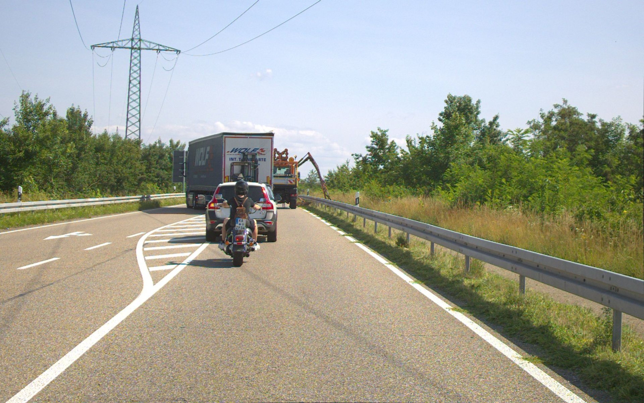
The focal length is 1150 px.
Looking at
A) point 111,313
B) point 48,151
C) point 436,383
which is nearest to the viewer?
point 436,383

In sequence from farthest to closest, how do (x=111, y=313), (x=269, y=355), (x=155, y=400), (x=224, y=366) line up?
(x=111, y=313), (x=269, y=355), (x=224, y=366), (x=155, y=400)

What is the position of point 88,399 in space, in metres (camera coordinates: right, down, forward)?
(-1.62, 1.40, 8.03)

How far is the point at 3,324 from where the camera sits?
472 inches

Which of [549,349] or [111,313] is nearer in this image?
[549,349]

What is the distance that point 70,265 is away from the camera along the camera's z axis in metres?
20.3

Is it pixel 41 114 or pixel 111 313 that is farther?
pixel 41 114

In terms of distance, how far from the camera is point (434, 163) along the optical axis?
254ft

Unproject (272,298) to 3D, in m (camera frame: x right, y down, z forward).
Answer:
(-0.62, 1.31, 15.03)

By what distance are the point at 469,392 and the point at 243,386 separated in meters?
1.68

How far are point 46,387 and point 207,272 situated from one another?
1063cm

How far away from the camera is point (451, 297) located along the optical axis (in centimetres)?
1556

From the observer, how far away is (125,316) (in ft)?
42.2

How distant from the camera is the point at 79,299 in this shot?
1465 centimetres

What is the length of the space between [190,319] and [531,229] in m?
17.7

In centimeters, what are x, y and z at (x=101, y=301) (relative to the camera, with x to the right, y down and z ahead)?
(-275, 130, 1450)

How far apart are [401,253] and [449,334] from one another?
41.7 ft

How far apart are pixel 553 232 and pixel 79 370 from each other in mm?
18997

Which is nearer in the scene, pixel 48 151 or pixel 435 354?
pixel 435 354

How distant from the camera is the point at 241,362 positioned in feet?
31.8

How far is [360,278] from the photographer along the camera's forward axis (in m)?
18.5

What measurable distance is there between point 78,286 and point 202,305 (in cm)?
306

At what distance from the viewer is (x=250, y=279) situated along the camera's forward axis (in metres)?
18.1
